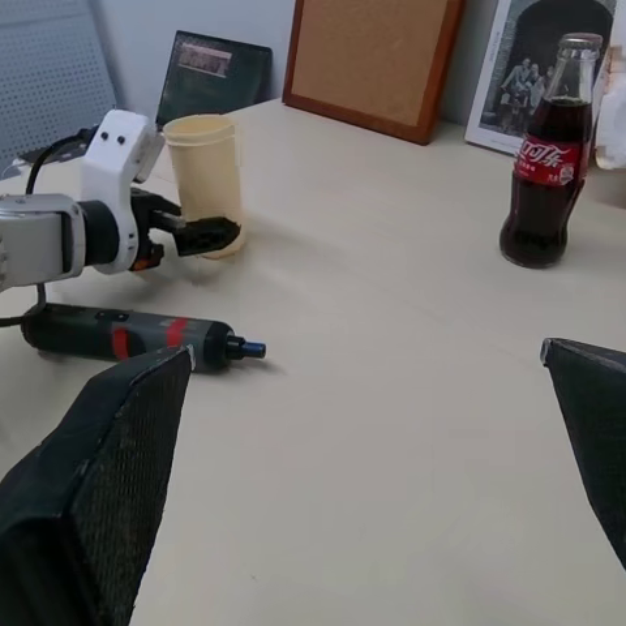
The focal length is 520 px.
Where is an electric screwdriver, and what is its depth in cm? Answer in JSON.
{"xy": [72, 331], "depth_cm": 32.6}
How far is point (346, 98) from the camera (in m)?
0.71
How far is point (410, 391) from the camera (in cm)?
31.7
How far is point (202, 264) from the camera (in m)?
0.44
